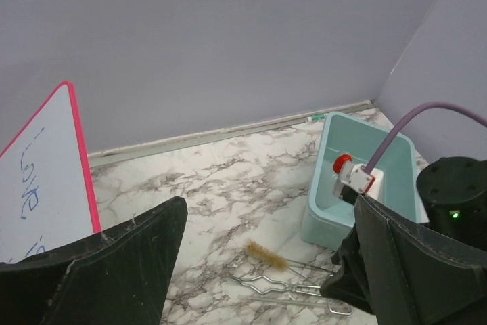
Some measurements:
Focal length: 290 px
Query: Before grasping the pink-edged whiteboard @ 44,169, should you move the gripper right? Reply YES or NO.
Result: NO
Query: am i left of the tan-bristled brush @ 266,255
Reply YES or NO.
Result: NO
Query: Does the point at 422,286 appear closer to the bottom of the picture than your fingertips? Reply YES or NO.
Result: YES
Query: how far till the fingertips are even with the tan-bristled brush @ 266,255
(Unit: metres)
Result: 0.145
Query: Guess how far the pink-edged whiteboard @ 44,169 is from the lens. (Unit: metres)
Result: 0.380
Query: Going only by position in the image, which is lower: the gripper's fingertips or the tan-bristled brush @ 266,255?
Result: the tan-bristled brush @ 266,255
